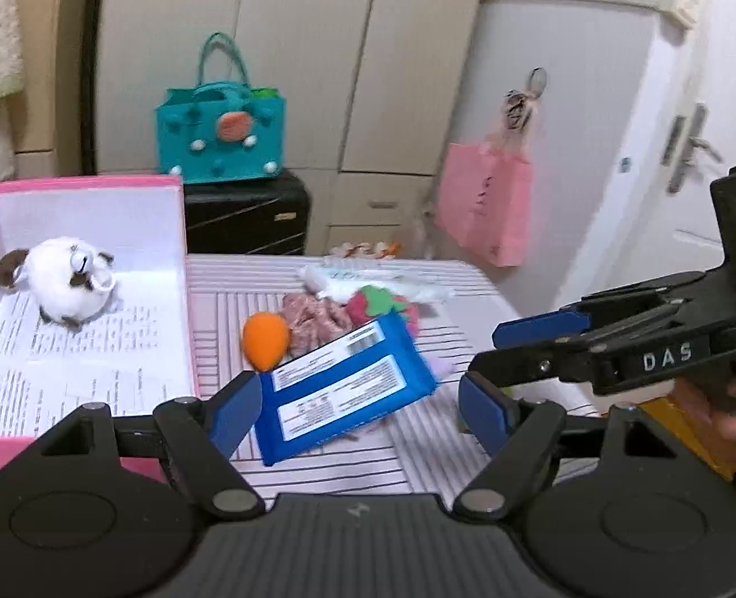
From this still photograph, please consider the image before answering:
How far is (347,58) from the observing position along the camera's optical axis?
1026 mm

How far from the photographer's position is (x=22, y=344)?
0.278 metres

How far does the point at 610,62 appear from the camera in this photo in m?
0.686

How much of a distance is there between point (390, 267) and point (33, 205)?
0.420 metres

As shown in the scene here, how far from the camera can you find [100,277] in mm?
315

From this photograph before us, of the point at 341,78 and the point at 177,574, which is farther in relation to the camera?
the point at 341,78

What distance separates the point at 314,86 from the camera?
1.046 metres

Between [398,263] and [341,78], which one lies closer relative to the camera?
[398,263]

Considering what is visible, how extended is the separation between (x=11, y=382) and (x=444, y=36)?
1305 mm

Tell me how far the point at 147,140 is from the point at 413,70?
2.570 ft

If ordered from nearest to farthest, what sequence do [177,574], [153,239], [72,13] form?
[177,574], [153,239], [72,13]

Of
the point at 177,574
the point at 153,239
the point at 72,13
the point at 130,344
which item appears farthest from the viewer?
the point at 72,13

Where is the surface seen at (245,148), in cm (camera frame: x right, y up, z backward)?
(-28.4, 34.9, -91.0)

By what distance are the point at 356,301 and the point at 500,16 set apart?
1.153 meters

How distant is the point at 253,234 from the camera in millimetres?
993

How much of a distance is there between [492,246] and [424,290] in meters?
0.649

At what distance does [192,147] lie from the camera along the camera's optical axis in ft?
2.781

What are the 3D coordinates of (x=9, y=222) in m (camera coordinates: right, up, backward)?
(-0.358, 0.072, -0.302)

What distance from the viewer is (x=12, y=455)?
127 millimetres

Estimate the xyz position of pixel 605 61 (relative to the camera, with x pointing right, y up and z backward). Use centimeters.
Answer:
(52.0, 50.3, -69.9)

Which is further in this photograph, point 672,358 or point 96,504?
point 672,358

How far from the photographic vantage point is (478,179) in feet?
3.476

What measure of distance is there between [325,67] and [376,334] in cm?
97.0
